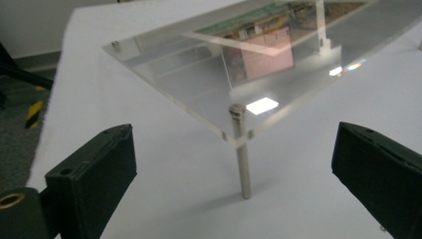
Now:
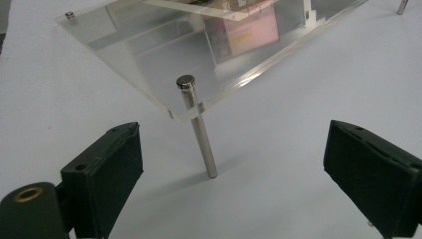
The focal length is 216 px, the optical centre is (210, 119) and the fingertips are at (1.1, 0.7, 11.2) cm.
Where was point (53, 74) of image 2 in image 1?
[99, 95]
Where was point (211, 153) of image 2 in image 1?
[248, 175]
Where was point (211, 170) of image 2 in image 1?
[246, 191]
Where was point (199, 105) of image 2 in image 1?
[249, 132]
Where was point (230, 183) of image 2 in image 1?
[263, 205]
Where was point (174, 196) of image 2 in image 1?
[211, 214]
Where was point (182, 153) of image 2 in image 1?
[218, 173]
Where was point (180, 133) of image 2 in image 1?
[216, 154]
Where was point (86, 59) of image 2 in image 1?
[128, 82]
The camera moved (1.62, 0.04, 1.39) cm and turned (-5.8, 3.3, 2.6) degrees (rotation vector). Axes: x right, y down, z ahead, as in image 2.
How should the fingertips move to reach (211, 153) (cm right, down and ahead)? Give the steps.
In image 1: (248, 175)
Lens distortion: small
Without the rotation = (248, 175) rotated by (5.8, -3.3, -2.6) degrees = (237, 150)
Shift in x = 237 - 211 = 26 px
Pixels from centre = 237 - 210 = 27 px
Depth = (focal length * move right - pixels from centre * move ahead) / shift = (216 * 1.62 - 27 * 1.39) / 26 = (349.92 - 37.53) / 26 = 312.39 / 26 = 12.0 cm
Right of the camera = (x - centre x) * depth / focal length = (211 - 210) * 12.0 / 216 = 0.1 cm
Down from the camera = (y - centre y) * depth / focal length = (153 - 119) * 12.0 / 216 = 1.9 cm
Offset = (right, down, depth) - fingertips = (0.1, 1.9, 12.0) - (1.1, 0.7, 11.2) = (-1.0, 1.2, 0.8) cm
Between the fingers? maybe
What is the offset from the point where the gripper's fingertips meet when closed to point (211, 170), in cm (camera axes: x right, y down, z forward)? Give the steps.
In image 1: (246, 191)
Lens distortion: small
Without the rotation = (246, 191) rotated by (5.8, -3.3, -2.6) degrees = (235, 166)
Shift in x = 235 - 211 = 24 px
Pixels from centre = 235 - 210 = 25 px
Depth = (focal length * move right - pixels from centre * move ahead) / shift = (216 * 1.62 - 25 * 1.39) / 24 = (349.92 - 34.75) / 24 = 315.17 / 24 = 13.1 cm
Right of the camera = (x - centre x) * depth / focal length = (211 - 210) * 13.1 / 216 = 0.1 cm
Down from the camera = (y - centre y) * depth / focal length = (170 - 119) * 13.1 / 216 = 3.1 cm
Offset = (right, down, depth) - fingertips = (0.1, 3.1, 13.1) - (1.1, 0.7, 11.2) = (-1.0, 2.4, 1.9) cm
Between the fingers? no
